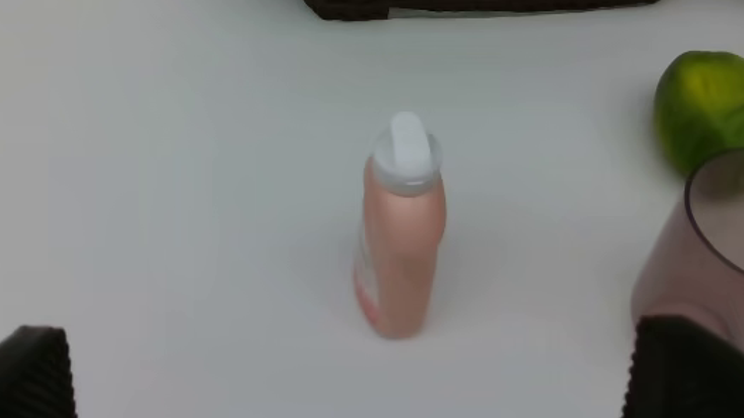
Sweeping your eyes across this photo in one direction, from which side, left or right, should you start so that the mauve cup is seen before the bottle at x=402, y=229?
right

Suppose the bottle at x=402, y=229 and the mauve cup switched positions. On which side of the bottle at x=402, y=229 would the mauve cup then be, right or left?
left

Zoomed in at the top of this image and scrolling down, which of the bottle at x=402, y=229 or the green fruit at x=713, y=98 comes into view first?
the green fruit

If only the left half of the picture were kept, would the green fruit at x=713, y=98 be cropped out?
yes

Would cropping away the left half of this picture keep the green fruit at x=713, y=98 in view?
yes

